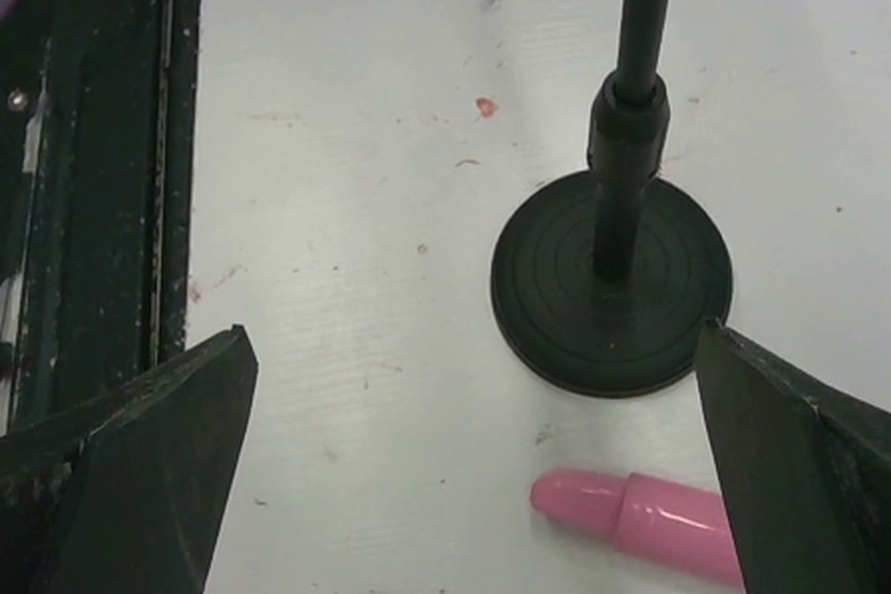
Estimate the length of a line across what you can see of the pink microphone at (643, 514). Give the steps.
True size ~ 3.0 cm
Edge pixels: (632, 554), (654, 477)
Size in pixels = sqrt((654 - 632)**2 + (554 - 477)**2) = 80 px
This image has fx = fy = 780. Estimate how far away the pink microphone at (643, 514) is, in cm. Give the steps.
Depth = focal length * true size / size in pixels = 780 * 3.0 / 80 = 29.2 cm
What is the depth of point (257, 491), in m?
0.338
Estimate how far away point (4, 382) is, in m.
0.366
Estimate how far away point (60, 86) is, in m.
0.440
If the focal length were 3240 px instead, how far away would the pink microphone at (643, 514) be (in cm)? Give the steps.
Depth = focal length * true size / size in pixels = 3240 * 3.0 / 80 = 121.5 cm
